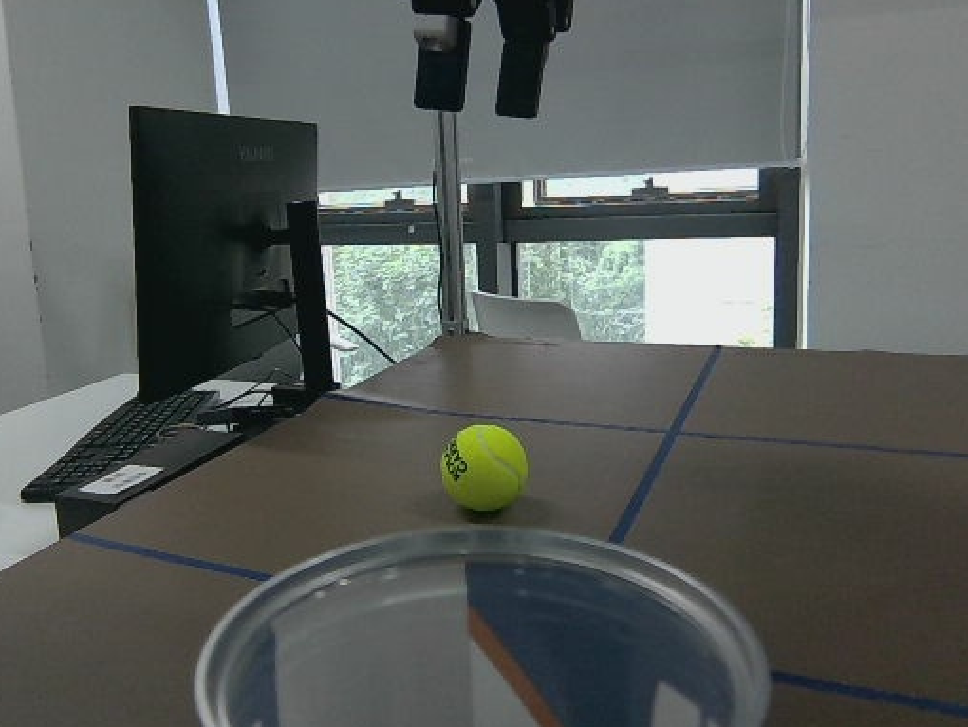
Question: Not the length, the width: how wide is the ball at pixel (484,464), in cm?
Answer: approximately 6.6 centimeters

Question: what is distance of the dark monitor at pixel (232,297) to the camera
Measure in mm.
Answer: approximately 1102 millimeters

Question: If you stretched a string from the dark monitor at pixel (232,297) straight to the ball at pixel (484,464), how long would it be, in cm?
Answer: approximately 52.4 centimeters

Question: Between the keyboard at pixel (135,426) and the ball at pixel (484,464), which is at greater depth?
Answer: the keyboard

